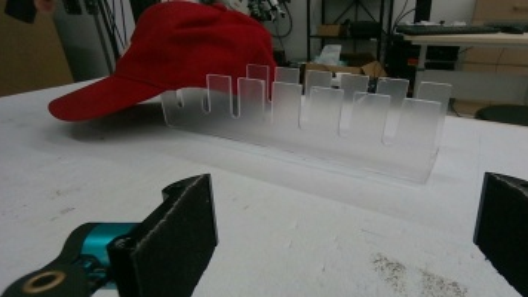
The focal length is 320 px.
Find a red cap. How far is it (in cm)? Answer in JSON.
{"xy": [195, 40], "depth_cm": 32.9}
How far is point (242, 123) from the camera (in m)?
0.319
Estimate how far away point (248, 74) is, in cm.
34.6
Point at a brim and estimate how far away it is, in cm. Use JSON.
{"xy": [113, 92], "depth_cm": 32.8}
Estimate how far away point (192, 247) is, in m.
0.084
